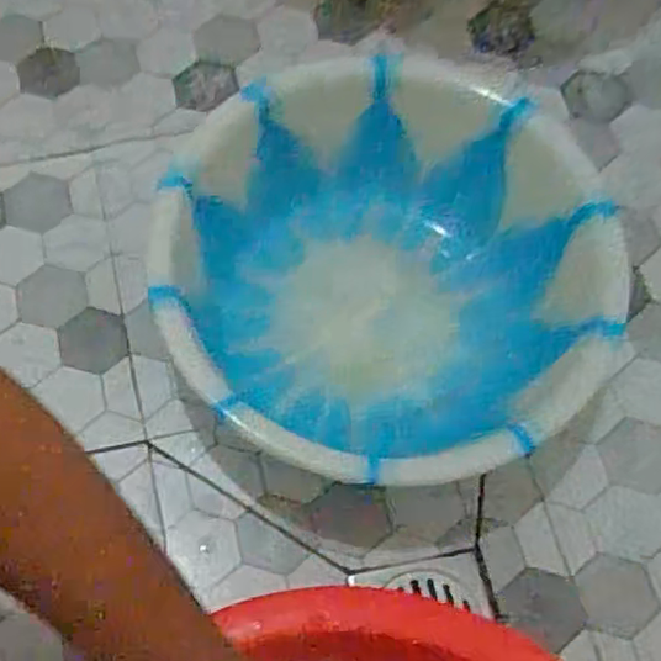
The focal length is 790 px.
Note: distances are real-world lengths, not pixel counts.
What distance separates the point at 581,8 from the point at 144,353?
1.830 ft

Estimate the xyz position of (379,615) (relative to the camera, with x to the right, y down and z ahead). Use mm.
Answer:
(30, 181, 486)

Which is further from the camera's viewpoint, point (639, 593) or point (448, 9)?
point (448, 9)

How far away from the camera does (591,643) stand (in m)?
0.597

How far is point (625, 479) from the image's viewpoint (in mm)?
659

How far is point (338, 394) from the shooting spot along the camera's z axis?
2.178 ft

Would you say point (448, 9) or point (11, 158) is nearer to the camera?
point (11, 158)

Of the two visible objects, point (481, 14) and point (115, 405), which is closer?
point (115, 405)

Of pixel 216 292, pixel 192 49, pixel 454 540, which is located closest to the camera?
pixel 454 540

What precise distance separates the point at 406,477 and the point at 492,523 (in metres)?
0.131

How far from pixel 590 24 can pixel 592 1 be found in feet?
0.089

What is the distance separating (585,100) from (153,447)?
1.756 ft

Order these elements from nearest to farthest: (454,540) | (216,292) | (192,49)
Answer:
(454,540)
(216,292)
(192,49)

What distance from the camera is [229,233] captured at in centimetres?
70.4

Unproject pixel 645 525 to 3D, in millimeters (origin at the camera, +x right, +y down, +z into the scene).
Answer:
(245, 158, 645)

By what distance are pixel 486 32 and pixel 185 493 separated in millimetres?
561

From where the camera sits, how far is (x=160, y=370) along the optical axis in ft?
2.172

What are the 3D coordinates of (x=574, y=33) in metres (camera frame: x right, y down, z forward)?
(0.230, -0.281, 0.866)

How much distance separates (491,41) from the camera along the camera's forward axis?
2.861 feet

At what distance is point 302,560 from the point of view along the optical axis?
23.79 inches

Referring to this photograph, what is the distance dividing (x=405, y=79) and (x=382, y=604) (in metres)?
0.428

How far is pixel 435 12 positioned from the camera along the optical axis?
0.879 m

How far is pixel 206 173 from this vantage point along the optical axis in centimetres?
69.7
